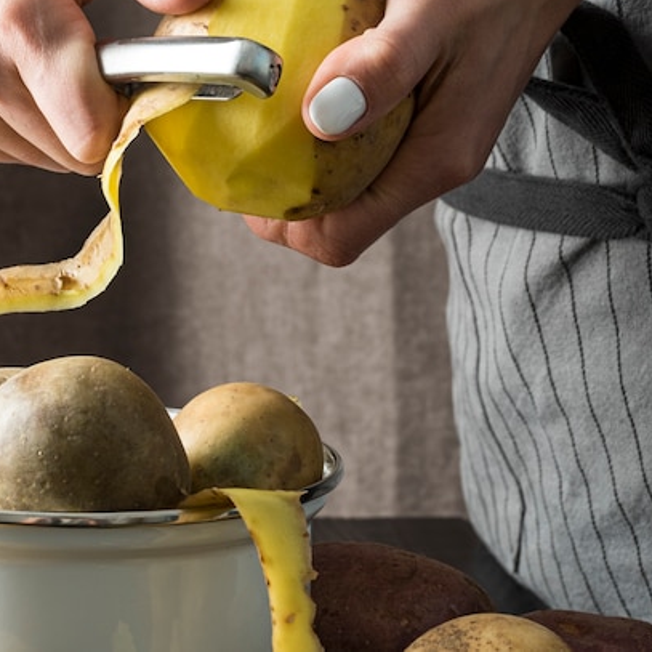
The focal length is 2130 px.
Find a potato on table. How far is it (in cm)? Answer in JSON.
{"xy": [489, 636], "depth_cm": 81.1}
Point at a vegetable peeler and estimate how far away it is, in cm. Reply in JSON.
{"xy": [193, 64], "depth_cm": 79.6}
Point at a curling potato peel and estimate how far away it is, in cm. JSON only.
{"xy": [24, 277], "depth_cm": 89.0}
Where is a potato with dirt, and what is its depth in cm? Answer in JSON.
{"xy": [80, 441], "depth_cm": 79.2}
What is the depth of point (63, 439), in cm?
78.9
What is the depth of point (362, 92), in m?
0.836
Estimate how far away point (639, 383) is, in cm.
108.0
